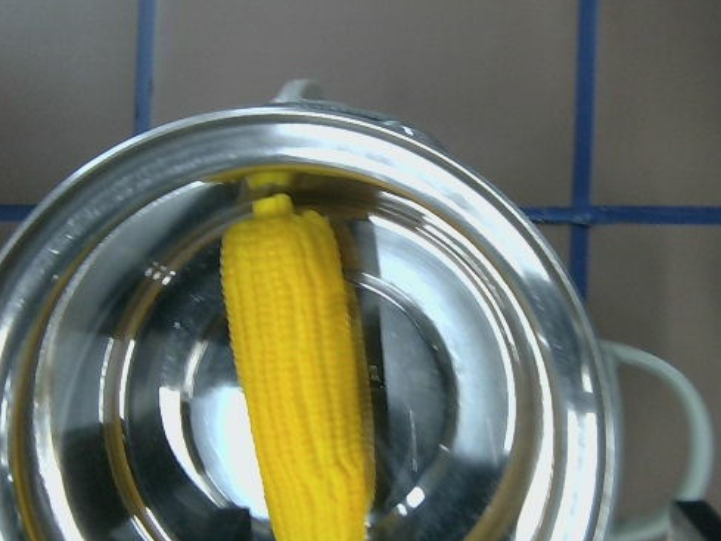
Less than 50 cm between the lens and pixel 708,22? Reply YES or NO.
YES
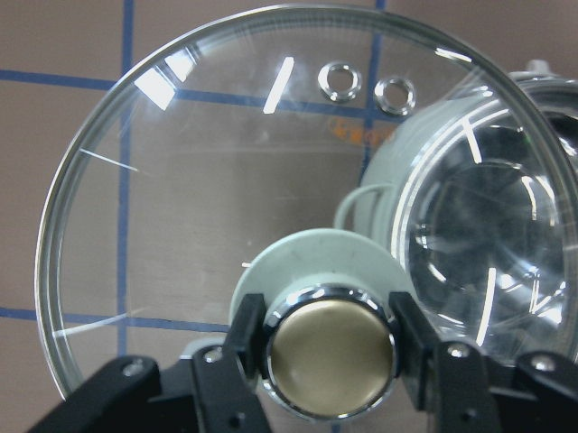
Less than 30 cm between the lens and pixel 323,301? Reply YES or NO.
YES
